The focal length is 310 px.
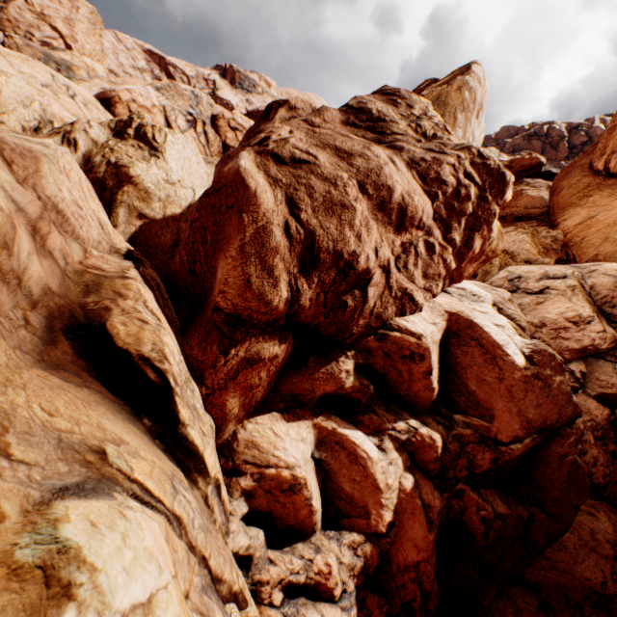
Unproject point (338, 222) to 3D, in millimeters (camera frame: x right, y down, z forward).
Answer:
(1105, -3140, 11227)

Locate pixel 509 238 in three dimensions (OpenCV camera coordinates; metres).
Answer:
(18.25, -6.35, 28.02)

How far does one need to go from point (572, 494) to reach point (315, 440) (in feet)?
36.8

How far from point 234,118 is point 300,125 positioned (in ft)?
128

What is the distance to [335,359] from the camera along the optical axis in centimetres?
1234

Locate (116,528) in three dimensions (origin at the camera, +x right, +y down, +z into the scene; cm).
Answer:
(-254, 291, 407)

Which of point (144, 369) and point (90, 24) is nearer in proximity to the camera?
point (144, 369)

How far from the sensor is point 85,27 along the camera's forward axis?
2689 inches

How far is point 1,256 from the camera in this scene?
6.80 m

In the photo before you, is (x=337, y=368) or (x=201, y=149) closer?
(x=337, y=368)

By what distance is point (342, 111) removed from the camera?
1627 centimetres

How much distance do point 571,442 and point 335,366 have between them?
9739 mm

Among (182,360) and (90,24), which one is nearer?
(182,360)

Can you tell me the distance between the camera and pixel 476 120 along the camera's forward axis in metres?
30.2

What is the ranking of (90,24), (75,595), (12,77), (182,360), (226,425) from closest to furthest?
(75,595) → (182,360) → (226,425) → (12,77) → (90,24)

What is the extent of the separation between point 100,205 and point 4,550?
1598cm

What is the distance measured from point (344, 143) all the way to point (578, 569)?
21680mm

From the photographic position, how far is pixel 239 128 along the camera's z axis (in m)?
46.9

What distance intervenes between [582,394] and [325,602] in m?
19.9

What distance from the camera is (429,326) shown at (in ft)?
40.7

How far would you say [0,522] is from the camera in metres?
3.68

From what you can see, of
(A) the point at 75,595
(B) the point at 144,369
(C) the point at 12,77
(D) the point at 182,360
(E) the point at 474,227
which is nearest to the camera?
(A) the point at 75,595

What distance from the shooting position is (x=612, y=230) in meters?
23.8
